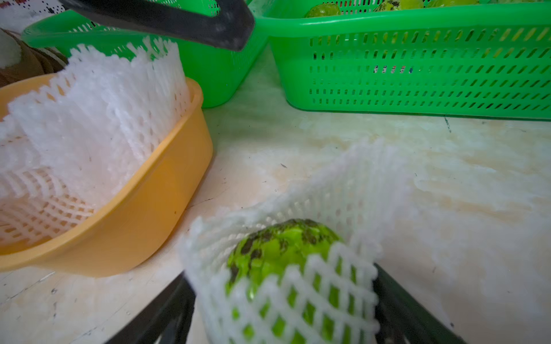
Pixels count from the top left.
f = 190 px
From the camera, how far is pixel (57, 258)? Around 3.6 inches
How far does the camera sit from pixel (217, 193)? Around 7.0 inches
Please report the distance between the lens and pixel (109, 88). Around 4.2 inches
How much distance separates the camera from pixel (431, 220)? Around 5.7 inches
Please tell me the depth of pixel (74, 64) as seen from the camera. Around 4.9 inches
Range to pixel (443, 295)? Around 4.6 inches
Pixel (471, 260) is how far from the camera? Around 4.9 inches
